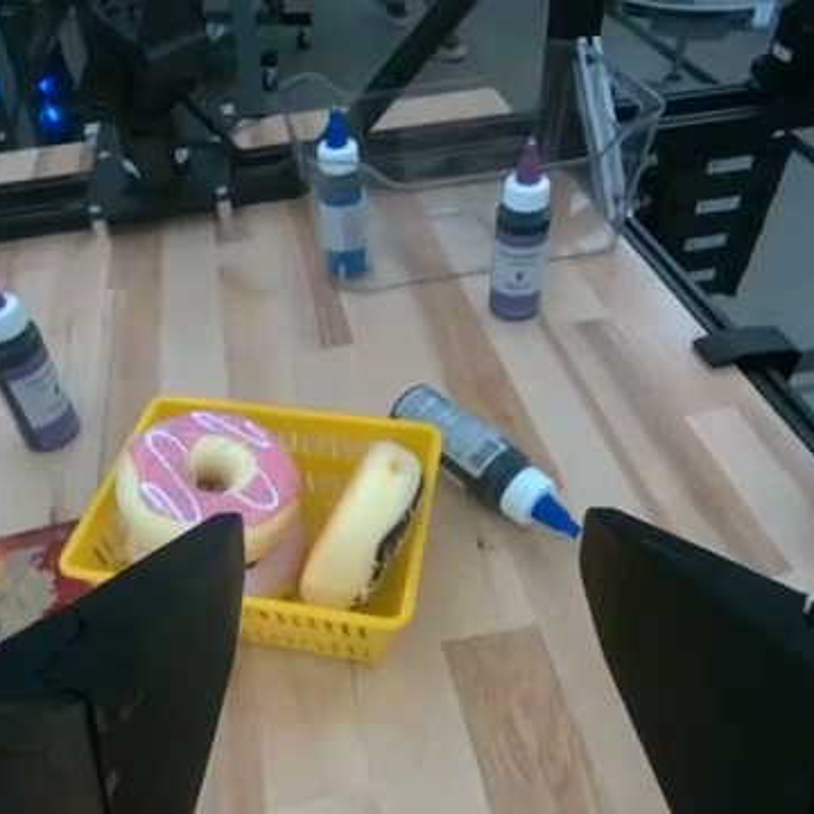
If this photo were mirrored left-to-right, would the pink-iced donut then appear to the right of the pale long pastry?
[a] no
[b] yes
b
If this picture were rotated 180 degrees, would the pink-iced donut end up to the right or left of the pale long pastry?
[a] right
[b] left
a
